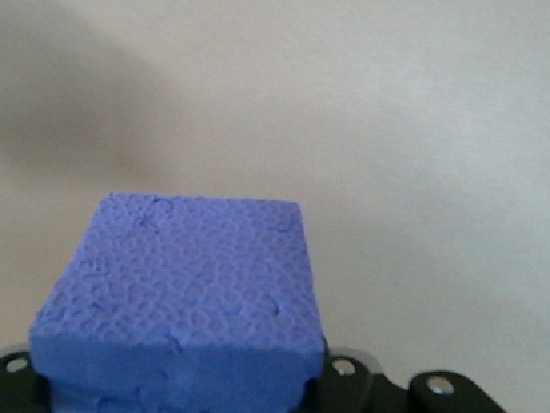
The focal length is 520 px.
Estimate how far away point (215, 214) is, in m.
0.151
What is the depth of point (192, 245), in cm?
13.6
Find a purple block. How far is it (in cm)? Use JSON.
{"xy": [180, 306], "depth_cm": 11.4}
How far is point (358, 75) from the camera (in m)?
0.272
